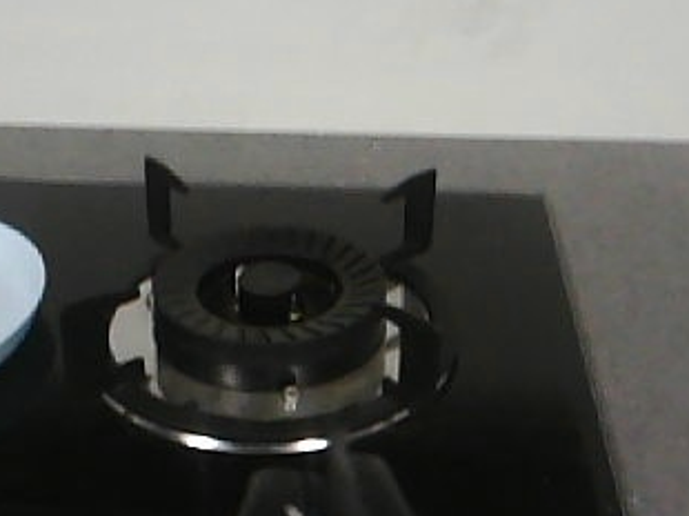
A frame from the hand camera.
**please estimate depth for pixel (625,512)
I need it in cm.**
About 43.4 centimetres.

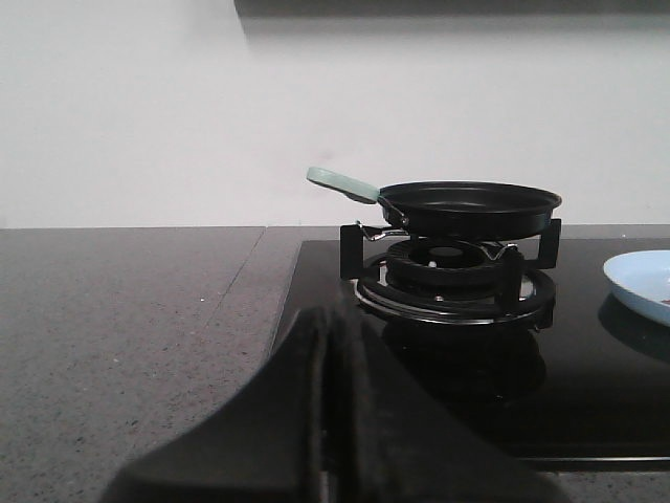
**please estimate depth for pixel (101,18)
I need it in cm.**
About 68.0 centimetres.

